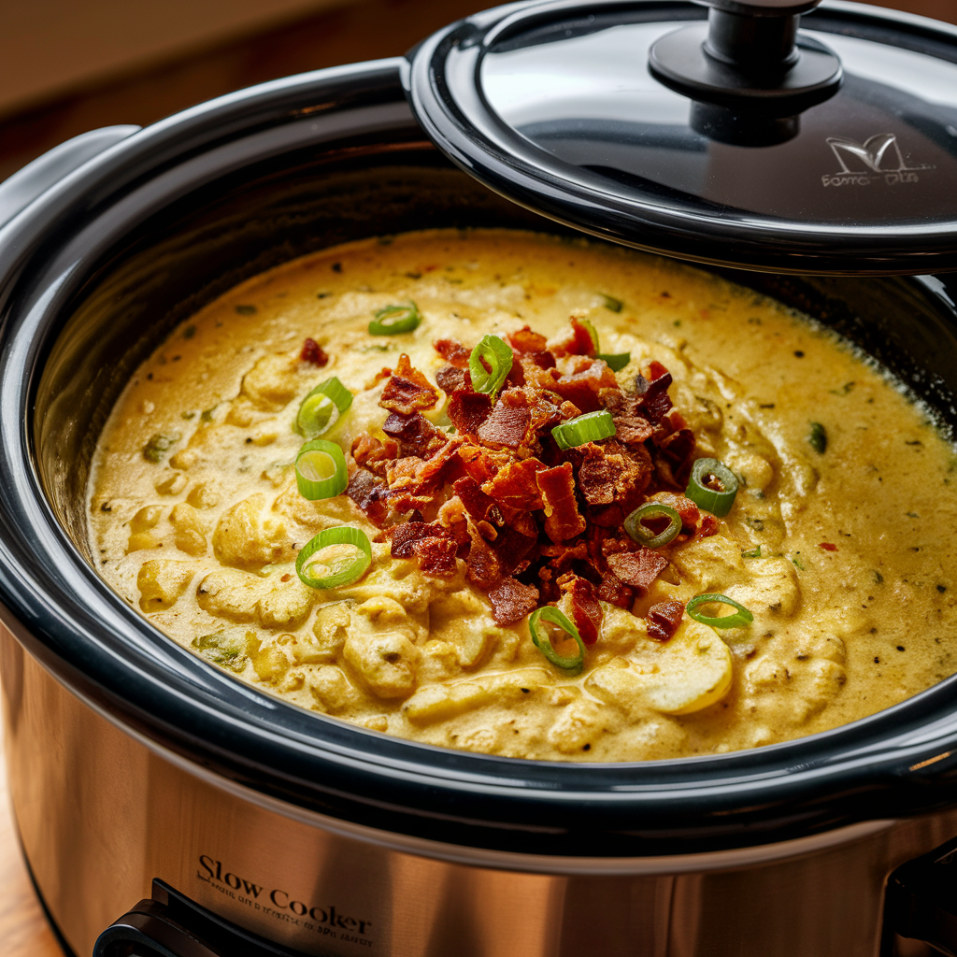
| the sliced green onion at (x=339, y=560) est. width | 0.8 inches |
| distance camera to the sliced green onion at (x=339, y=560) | 15.9 inches |
